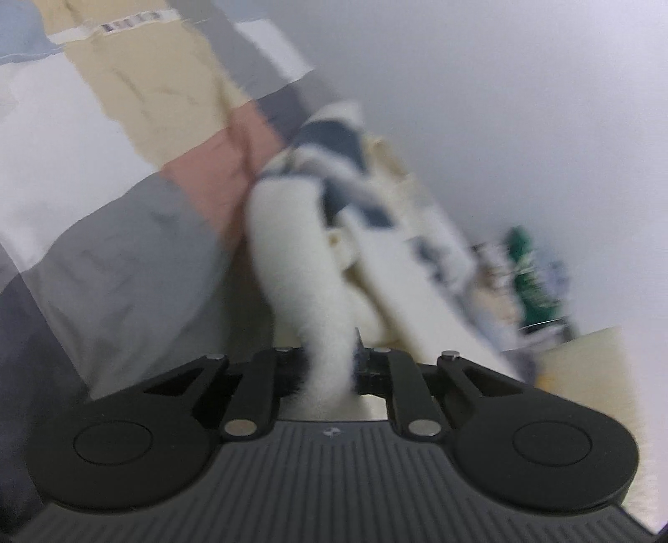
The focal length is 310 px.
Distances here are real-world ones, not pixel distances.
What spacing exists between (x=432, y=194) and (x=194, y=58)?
112.8 centimetres

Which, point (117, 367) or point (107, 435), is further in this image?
point (117, 367)

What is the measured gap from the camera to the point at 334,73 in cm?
101.8

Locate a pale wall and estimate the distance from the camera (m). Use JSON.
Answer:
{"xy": [521, 104], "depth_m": 0.939}

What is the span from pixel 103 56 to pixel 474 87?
45.13 inches

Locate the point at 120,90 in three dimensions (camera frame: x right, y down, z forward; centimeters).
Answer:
(-20.4, -16.3, 21.3)

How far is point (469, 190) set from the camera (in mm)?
1227

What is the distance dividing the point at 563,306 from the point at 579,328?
167mm

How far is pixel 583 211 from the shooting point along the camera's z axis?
1134 millimetres

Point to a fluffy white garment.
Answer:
[292,250]

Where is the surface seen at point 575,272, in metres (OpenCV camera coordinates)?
(1.287, 0.056, 1.319)

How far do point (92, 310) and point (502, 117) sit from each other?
1.30m

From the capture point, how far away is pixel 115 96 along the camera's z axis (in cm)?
20.6

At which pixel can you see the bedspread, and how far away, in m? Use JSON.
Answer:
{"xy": [104, 259], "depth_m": 0.162}

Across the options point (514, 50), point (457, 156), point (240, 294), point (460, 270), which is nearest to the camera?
point (240, 294)

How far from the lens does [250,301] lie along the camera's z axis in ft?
0.82

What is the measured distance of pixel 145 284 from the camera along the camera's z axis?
182 millimetres

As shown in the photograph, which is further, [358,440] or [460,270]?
[460,270]

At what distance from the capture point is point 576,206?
1.13 meters

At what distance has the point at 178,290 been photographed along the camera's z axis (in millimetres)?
202
